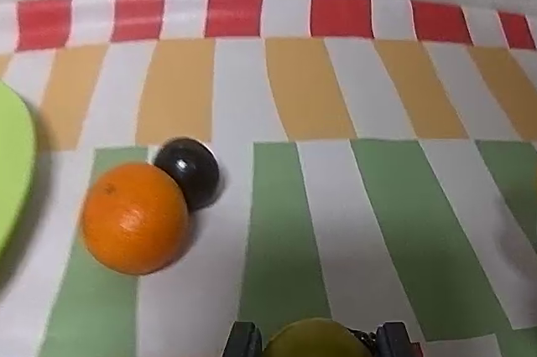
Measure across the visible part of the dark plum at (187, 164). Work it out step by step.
Real size ~ 3.2 cm
Endpoints: (168, 140), (216, 201)
Size in pixels = sqrt((216 - 168)**2 + (201 - 140)**2) = 78 px
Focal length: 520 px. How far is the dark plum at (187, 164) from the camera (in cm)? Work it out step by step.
Depth = focal length * real size / size in pixels = 520 * 3.2 / 78 = 21.3 cm
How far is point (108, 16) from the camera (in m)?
0.312
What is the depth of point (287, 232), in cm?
21.2
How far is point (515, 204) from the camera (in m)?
0.239
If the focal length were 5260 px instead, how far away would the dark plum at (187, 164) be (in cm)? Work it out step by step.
Depth = focal length * real size / size in pixels = 5260 * 3.2 / 78 = 215.8 cm
